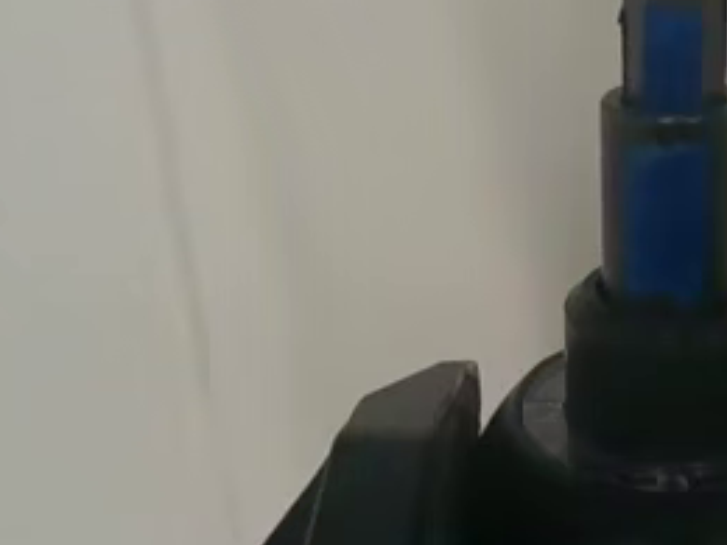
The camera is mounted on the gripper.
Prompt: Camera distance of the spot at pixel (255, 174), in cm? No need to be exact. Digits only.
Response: 21

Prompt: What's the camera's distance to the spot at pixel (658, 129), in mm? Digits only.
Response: 74

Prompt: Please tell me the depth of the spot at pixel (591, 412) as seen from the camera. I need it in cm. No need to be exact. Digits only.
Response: 8

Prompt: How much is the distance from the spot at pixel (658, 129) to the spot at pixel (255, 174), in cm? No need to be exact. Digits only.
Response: 15

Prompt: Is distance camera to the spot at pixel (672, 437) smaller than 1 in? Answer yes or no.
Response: no

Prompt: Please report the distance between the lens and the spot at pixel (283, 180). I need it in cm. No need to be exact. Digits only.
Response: 21

